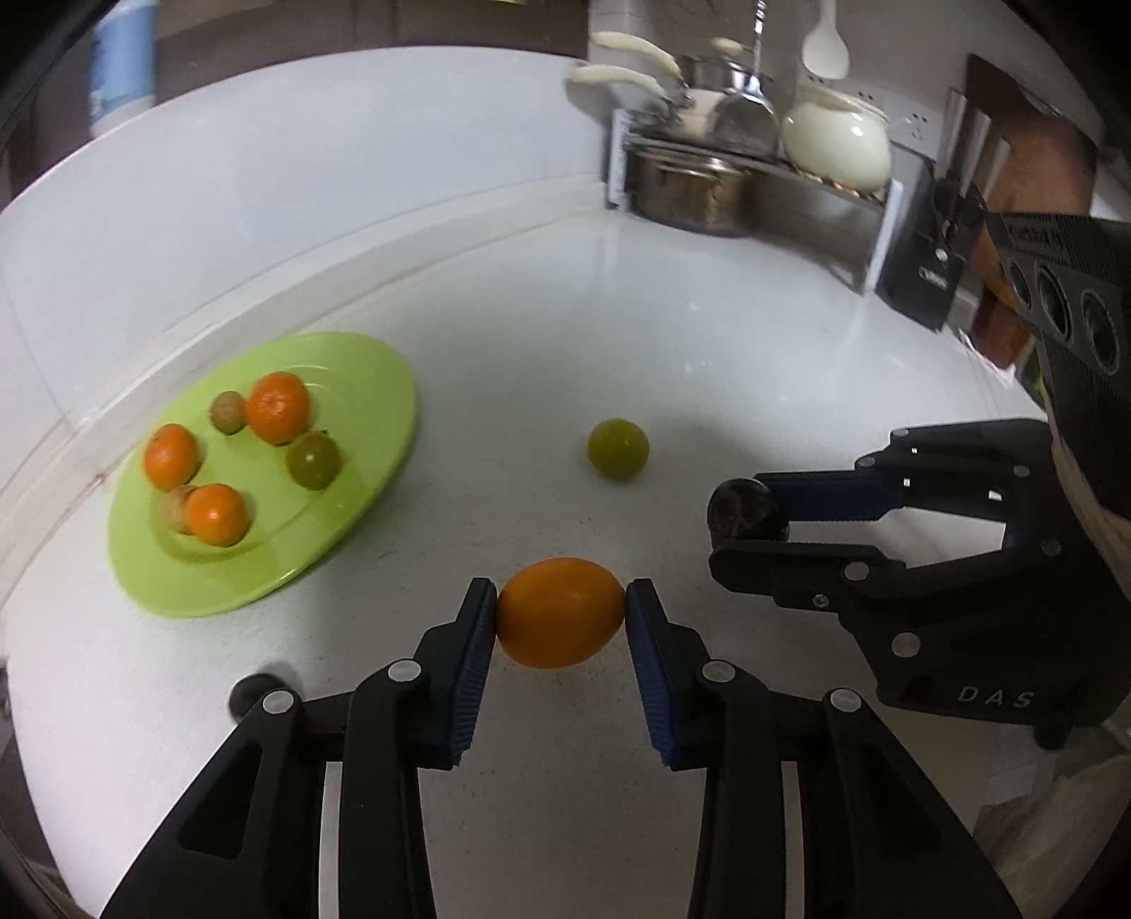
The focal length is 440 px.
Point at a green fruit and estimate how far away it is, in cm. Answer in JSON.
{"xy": [618, 445], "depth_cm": 19.5}
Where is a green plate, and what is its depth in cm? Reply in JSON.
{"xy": [362, 394], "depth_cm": 23.1}
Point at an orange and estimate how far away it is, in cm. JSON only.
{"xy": [559, 611], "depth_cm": 11.1}
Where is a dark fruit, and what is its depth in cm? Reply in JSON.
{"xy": [743, 508], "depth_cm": 13.6}
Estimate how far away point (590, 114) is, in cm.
44.7
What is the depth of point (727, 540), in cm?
13.1
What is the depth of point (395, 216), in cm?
34.7
